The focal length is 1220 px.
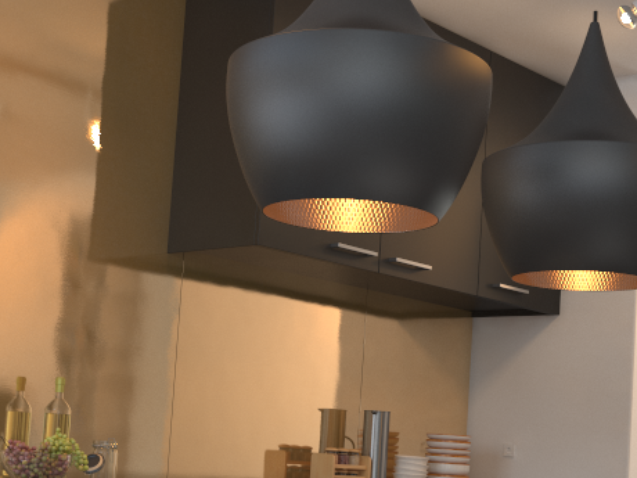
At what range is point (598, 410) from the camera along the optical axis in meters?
5.40

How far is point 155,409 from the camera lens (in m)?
4.42

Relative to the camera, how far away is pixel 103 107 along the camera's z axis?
4.34m

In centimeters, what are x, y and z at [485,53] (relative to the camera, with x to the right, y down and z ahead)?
(70, -78, 529)

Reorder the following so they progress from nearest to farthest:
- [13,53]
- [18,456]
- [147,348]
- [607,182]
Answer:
[607,182]
[18,456]
[13,53]
[147,348]

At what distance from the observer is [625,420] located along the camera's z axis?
209 inches

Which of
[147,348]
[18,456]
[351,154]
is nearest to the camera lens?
[351,154]

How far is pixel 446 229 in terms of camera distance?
501 centimetres

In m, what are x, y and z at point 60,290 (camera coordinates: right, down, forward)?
(-0.88, 0.17, 4.14)

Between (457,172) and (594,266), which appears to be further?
(594,266)

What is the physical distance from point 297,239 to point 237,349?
636mm

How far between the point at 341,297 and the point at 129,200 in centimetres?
120

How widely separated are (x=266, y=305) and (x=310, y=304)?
0.86 ft

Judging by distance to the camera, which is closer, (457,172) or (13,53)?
(457,172)

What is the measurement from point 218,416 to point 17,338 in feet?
3.14

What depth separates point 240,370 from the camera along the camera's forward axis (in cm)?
475

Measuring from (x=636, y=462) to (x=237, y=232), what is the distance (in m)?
2.19

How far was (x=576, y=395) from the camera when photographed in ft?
18.0

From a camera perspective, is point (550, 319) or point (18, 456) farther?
point (550, 319)

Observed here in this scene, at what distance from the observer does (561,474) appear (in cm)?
546

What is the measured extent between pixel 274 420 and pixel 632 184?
285 cm

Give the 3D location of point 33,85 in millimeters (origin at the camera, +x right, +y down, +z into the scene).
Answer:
(-954, -513, 4130)

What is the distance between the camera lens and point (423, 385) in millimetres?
5607
